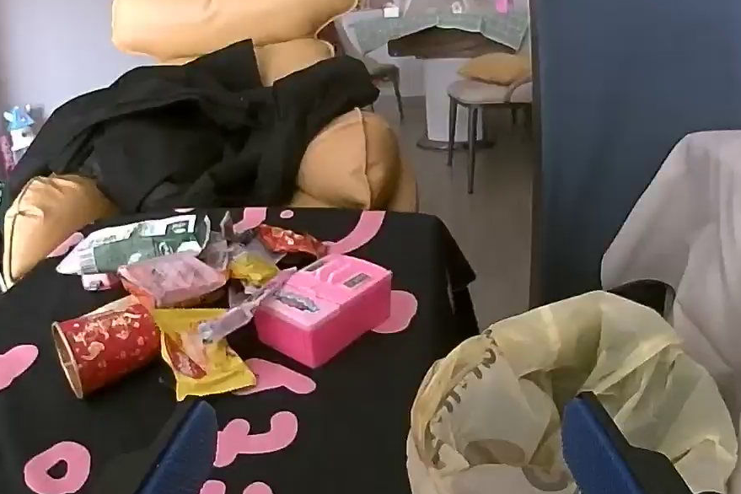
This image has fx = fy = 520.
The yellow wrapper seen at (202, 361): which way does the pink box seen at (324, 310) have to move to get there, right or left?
left
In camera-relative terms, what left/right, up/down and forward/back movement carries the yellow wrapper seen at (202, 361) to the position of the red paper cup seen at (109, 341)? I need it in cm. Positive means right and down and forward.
(-7.0, -1.9, -3.8)
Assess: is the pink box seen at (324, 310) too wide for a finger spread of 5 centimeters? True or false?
True.
